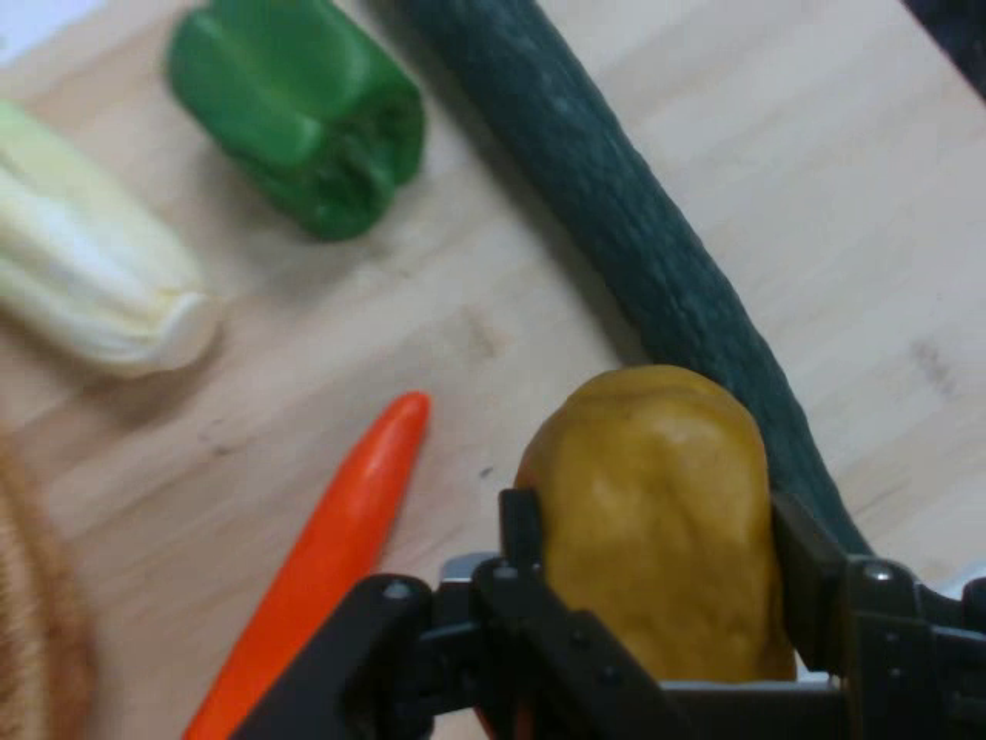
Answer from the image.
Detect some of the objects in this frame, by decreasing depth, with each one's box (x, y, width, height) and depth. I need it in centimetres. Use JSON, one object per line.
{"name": "dark green cucumber", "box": [397, 0, 473, 553], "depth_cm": 31.2}
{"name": "orange carrot", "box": [183, 392, 247, 348], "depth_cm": 30.3}
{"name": "green bell pepper", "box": [168, 0, 256, 239], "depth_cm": 29.0}

